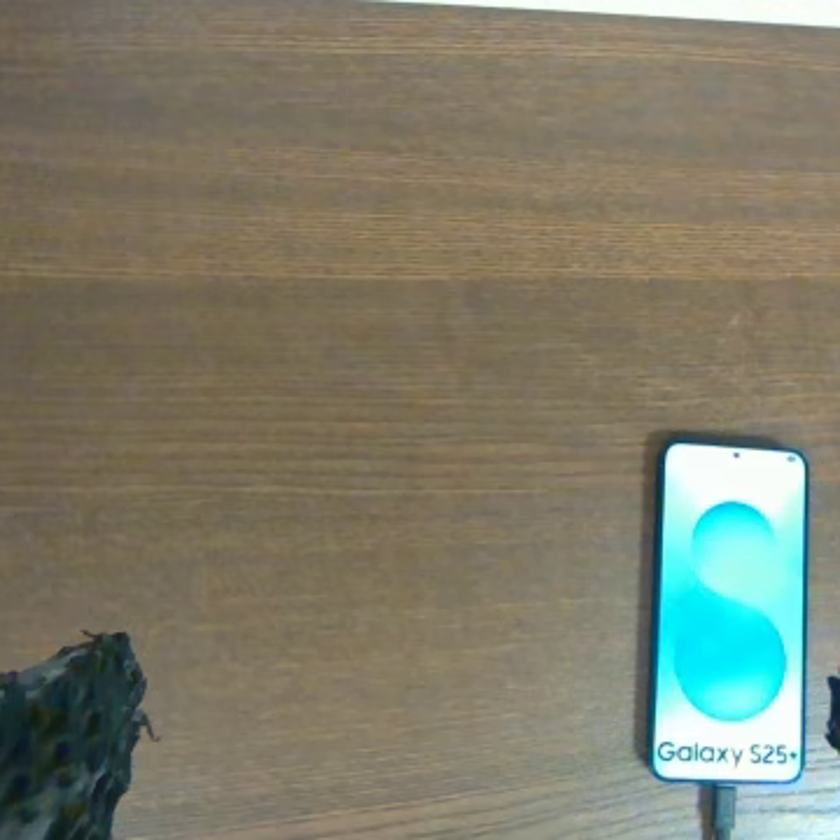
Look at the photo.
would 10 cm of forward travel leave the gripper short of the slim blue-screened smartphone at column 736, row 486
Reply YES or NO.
YES
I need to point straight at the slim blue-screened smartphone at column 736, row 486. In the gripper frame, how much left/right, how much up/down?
Move 11.5 cm to the right and 12.0 cm down.
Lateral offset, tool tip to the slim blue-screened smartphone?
Just about 11.5 cm to the right.
